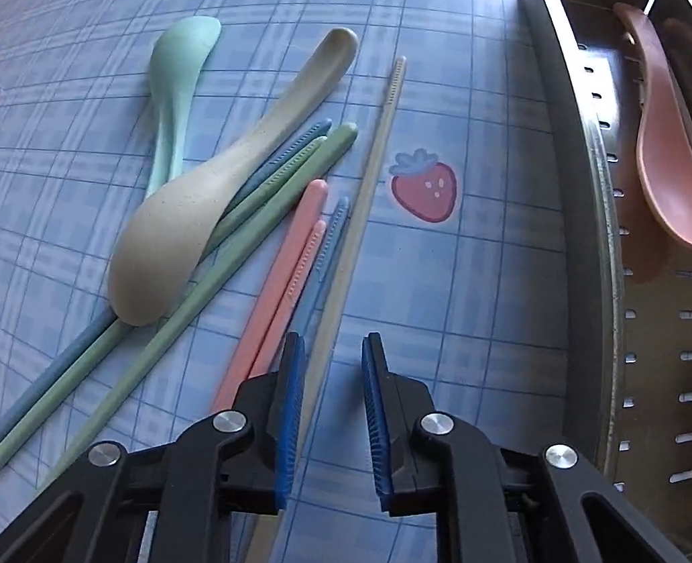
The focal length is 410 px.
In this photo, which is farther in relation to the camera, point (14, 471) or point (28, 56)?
point (28, 56)

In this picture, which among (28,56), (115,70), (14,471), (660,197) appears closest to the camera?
(660,197)

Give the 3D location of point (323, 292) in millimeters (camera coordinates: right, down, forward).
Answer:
(-8, 4, 142)

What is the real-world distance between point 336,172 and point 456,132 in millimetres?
51

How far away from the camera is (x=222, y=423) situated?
0.080 meters

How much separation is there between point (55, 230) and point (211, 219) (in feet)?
0.319

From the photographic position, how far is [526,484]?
6.9cm

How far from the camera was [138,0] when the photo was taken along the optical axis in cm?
20.2

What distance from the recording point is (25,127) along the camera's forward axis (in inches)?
7.40

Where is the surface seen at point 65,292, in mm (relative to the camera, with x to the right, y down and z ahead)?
(-126, 8, 156)

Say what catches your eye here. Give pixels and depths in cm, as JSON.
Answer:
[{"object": "pink spoon", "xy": [668, 155], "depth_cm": 12.3}, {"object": "mint spoon", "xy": [179, 88], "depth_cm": 15.9}, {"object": "beige spoon", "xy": [192, 222], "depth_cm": 13.6}, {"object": "beige chopstick", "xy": [357, 219], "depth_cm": 14.7}, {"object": "green chopsticks", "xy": [212, 282], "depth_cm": 14.4}, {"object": "pink chopsticks", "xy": [290, 256], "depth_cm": 14.2}]

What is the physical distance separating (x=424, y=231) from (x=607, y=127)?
0.097m

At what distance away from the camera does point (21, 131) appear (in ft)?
0.616

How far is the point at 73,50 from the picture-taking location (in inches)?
7.86

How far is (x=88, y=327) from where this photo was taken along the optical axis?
0.145 metres

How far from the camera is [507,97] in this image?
152 millimetres

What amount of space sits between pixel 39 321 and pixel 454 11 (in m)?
0.251

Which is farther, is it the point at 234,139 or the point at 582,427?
the point at 234,139
